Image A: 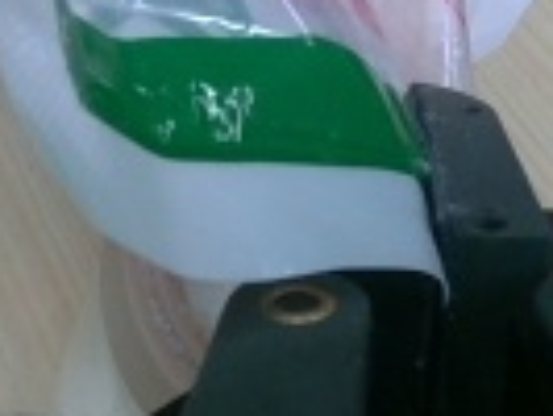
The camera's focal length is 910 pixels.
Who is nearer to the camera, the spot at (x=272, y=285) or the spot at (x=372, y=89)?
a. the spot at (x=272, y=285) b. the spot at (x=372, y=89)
a
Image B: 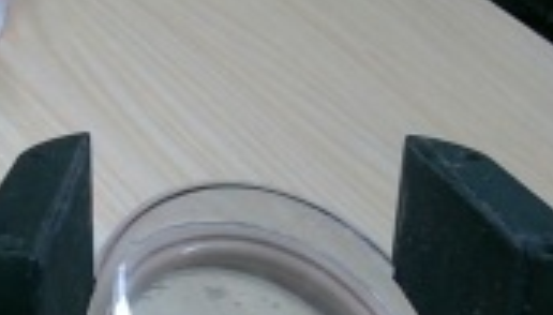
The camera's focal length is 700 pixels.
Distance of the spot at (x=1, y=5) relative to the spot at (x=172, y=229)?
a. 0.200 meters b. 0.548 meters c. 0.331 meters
a
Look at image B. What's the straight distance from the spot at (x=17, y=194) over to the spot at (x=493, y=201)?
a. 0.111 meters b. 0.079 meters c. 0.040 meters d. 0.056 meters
d
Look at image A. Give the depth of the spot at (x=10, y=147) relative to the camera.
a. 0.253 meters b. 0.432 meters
a
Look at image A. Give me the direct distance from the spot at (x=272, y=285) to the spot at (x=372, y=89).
0.030 meters.
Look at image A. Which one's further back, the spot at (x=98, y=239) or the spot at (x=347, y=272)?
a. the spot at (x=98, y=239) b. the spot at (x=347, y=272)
a
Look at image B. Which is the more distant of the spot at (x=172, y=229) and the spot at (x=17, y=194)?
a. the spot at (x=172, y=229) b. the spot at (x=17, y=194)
a
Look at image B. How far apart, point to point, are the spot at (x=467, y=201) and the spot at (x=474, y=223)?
0.003 meters.
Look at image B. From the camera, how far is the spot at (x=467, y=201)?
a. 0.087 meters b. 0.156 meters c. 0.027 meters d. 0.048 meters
a
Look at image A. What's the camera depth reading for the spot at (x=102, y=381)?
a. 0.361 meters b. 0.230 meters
b
